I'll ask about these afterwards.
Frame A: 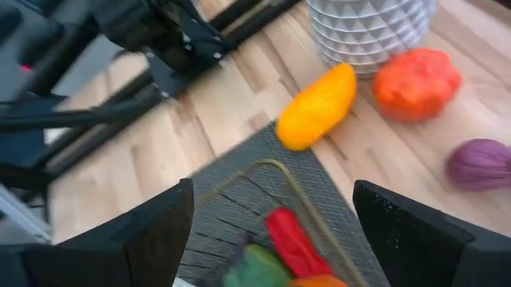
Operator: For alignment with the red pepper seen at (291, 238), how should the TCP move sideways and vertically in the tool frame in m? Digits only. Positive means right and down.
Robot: +0.029, +0.122
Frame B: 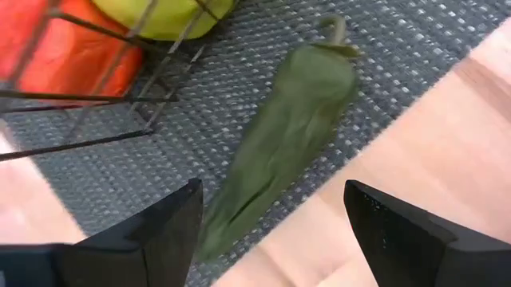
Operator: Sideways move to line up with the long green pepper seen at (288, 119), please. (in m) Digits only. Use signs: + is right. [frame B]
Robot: +0.006
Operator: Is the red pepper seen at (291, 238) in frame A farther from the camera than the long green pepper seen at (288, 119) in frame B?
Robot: Yes
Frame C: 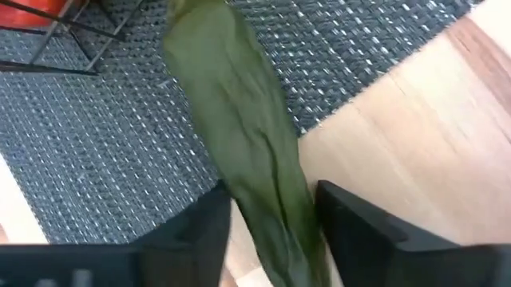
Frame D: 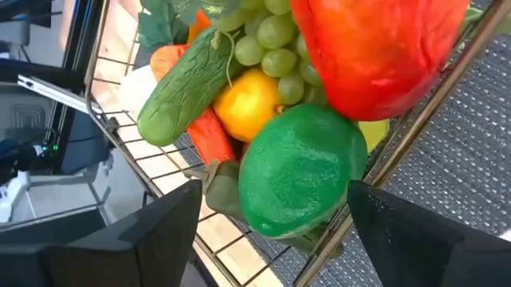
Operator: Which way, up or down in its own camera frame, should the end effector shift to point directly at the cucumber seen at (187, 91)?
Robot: up
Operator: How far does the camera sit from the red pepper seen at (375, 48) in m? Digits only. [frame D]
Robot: 0.091
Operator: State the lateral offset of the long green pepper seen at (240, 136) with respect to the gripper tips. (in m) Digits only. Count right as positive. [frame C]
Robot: -0.015
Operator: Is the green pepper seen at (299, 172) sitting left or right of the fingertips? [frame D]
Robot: right
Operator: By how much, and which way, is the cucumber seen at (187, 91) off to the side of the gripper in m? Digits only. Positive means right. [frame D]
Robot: -0.052
